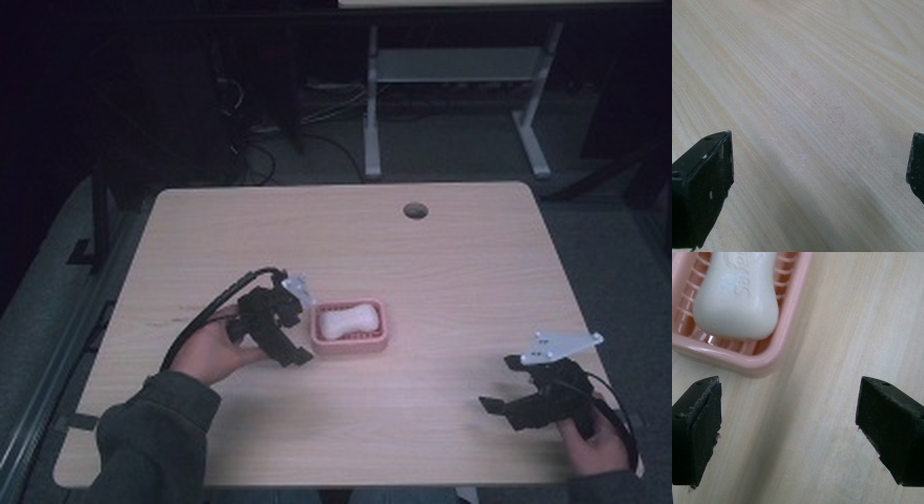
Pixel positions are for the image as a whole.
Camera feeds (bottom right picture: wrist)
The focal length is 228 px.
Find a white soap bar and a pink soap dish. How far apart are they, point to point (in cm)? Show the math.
White soap bar: pixel (738, 296), depth ≈ 12.6 cm
Pink soap dish: pixel (720, 351), depth ≈ 13.7 cm
Gap in the image plane ≈ 3.1 cm
Depth gap = 13.7 - 12.6 = 1.1 cm
Distance = √(gap in the image plane² + depth gap²) = √(3.1² + 1.1²) = 3.3 cm
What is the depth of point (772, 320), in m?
0.134
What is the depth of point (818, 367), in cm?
17.0
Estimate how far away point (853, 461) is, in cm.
16.2
